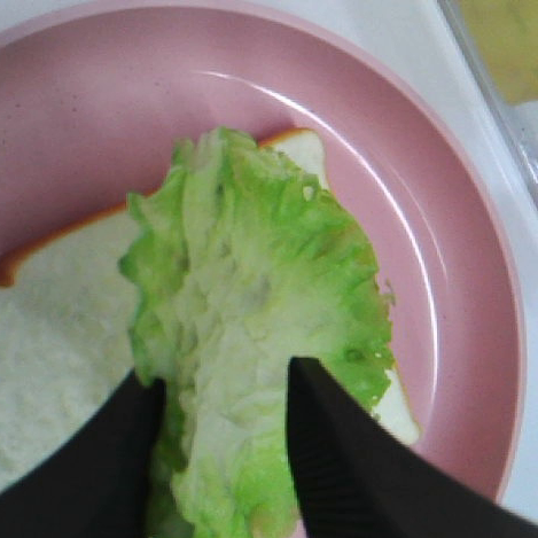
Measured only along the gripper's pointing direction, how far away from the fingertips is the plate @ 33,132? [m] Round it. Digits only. 0.06
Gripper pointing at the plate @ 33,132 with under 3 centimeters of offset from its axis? No.
